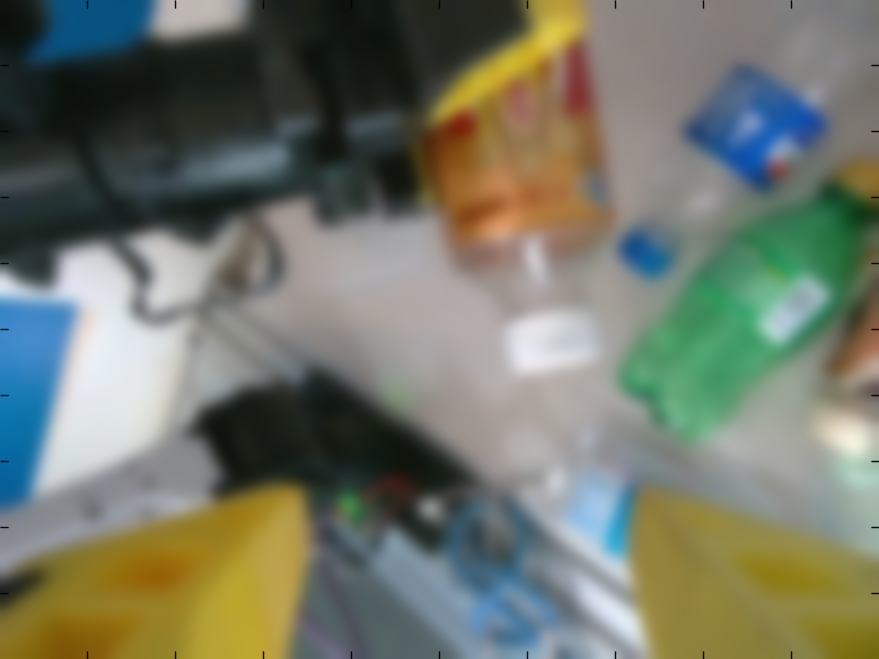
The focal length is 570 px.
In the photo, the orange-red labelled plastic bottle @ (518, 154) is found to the right of the gripper.
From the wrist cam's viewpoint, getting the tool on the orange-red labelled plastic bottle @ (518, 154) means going up.
